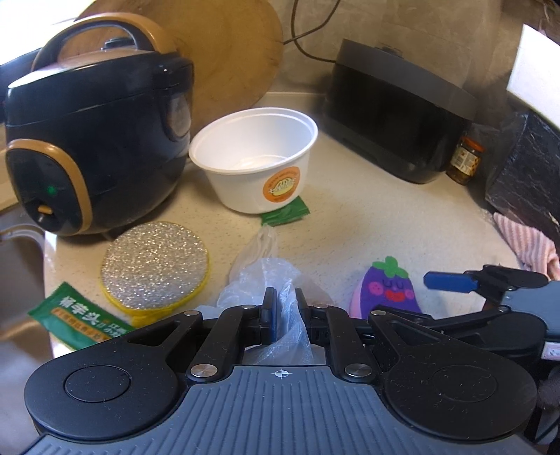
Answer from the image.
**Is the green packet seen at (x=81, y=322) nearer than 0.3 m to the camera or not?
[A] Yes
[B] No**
A

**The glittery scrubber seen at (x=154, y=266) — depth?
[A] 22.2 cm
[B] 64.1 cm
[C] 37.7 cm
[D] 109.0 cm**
A

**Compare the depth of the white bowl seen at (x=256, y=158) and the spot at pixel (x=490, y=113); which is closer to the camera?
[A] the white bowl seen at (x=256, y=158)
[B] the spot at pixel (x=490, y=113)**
A

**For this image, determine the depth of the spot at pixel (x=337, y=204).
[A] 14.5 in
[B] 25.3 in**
A

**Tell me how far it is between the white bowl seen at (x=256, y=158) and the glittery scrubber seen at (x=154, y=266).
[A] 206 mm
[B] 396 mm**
A

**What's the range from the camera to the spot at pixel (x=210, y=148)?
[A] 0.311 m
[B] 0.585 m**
A

